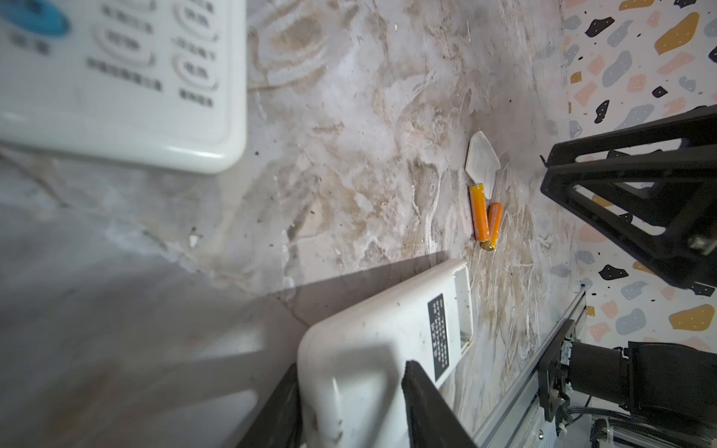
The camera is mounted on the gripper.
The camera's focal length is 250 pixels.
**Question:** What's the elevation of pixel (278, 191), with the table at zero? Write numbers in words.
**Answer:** Zero centimetres.

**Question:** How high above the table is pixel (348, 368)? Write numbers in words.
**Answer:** Three centimetres.

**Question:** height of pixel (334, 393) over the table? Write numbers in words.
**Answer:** Three centimetres.

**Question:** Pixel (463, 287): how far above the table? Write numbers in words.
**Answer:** Two centimetres.

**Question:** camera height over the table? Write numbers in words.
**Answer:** Nine centimetres.

